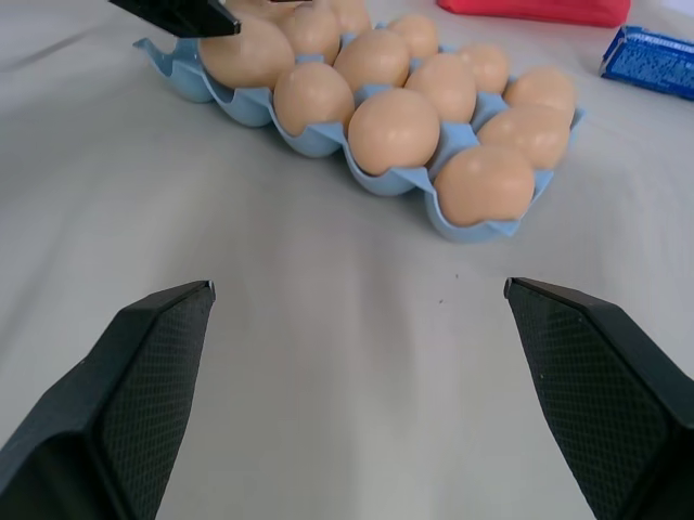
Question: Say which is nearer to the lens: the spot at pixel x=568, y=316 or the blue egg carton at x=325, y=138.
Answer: spot at pixel x=568, y=316

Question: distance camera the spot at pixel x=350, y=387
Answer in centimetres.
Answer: 15.2

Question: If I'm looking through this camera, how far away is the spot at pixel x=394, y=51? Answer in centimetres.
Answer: 23.5

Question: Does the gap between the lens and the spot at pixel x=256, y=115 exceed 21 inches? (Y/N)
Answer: N

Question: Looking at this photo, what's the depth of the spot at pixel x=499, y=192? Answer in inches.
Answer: 7.0

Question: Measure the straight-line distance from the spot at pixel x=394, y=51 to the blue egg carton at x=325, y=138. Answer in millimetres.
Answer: 72

